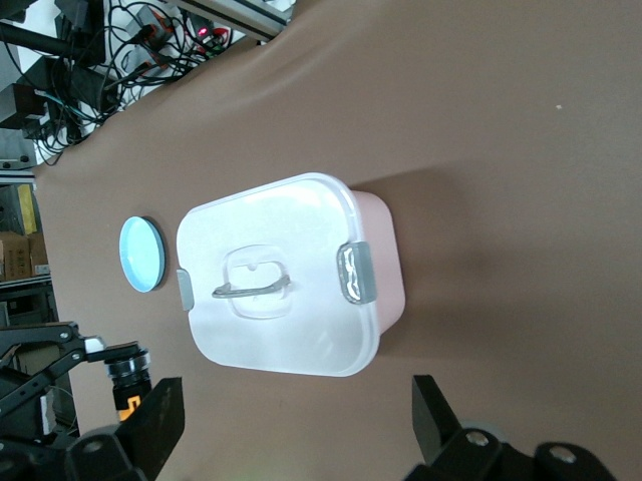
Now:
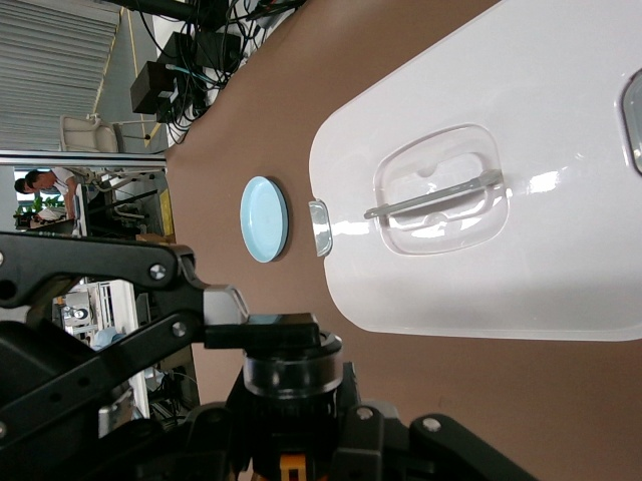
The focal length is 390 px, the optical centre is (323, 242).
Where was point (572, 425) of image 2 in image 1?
[352, 413]
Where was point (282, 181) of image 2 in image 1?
[160, 224]
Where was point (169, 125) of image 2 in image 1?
[37, 142]
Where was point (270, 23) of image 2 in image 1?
[146, 83]
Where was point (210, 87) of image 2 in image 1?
[86, 123]
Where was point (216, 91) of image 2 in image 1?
[93, 126]
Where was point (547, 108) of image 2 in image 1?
[309, 249]
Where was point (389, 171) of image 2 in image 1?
[231, 261]
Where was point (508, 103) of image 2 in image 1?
[292, 240]
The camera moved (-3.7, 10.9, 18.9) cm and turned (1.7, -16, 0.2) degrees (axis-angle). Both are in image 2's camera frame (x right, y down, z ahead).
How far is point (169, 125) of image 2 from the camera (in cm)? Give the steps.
Match in image 1: (37, 142)
Lens distortion: small
With the camera's turn undone = (37, 142) rotated by (-1.7, 16, -0.2) degrees = (180, 168)
Disparity in y = 168 − 125 = 43 px
Pixels from centre = 168 − 242 = -74 px
Depth = (focal length × move down − pixels from centre × move ahead) / disparity = (390 × 10.9 − (-74) × 18.9) / 43 = (4251 − (-1398.6)) / 43 = 5649.6 / 43 = 131.4 cm
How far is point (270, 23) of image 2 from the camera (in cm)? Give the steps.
Match in image 1: (146, 83)
Lens distortion: small
With the camera's turn undone = (146, 83) rotated by (-1.7, 16, -0.2) degrees = (266, 109)
Disparity in y = 109 − 23 = 86 px
Pixels from centre = 109 − 242 = -133 px
Depth = (focal length × move down − pixels from centre × move ahead) / disparity = (390 × 10.9 − (-133) × 18.9) / 86 = (4251 − (-2513.7)) / 86 = 6764.7 / 86 = 78.7 cm
